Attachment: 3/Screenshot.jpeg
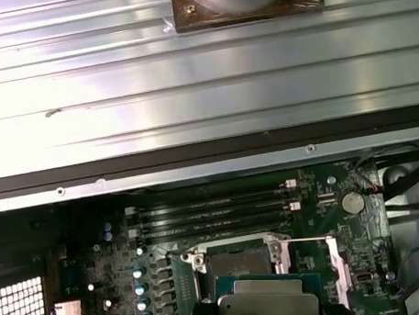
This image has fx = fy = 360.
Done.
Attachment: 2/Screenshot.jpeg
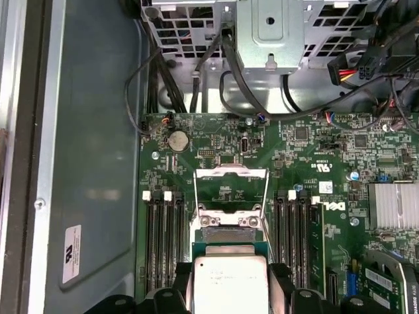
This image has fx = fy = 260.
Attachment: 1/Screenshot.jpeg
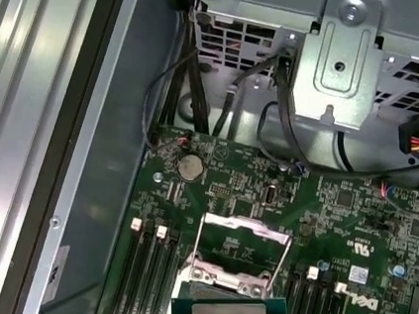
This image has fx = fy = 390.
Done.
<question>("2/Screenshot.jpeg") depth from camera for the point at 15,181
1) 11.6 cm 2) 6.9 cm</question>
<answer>1</answer>
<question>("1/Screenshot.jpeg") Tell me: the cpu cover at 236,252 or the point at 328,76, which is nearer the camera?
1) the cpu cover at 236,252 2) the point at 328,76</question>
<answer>2</answer>
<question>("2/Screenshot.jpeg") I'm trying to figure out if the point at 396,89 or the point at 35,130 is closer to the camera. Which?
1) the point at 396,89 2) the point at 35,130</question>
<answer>2</answer>
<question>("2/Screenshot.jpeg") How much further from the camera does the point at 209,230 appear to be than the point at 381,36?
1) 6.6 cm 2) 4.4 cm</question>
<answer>1</answer>
